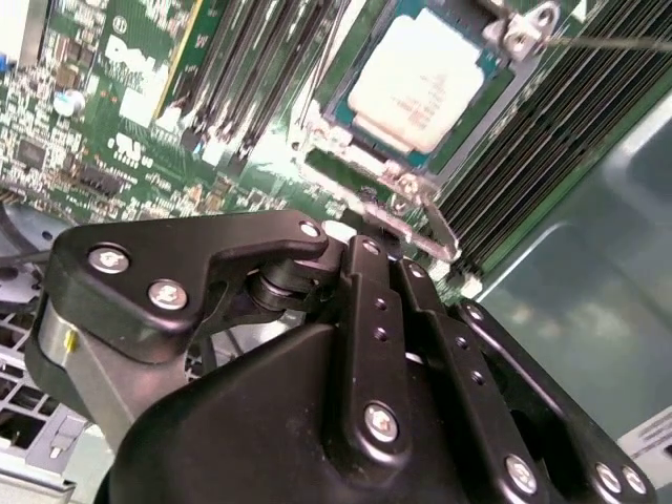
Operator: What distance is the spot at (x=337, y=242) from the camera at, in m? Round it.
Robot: 0.13m
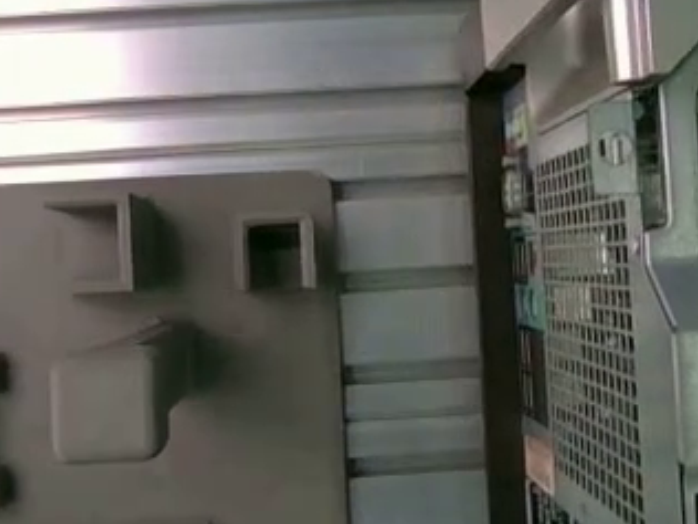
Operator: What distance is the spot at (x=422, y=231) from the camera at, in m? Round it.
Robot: 0.38m
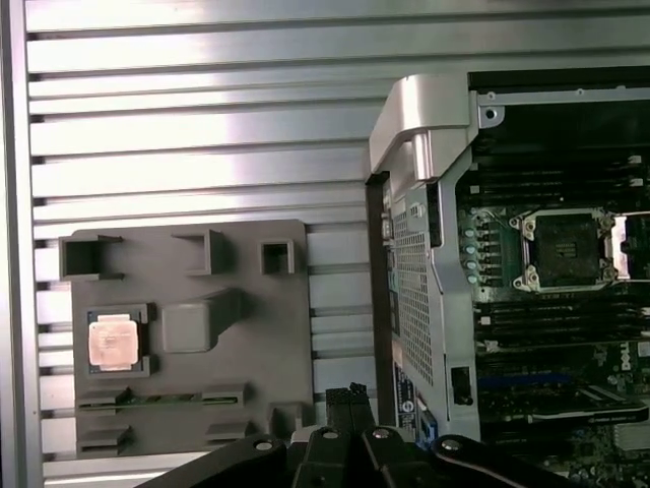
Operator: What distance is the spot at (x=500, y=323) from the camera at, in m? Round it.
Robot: 0.36m
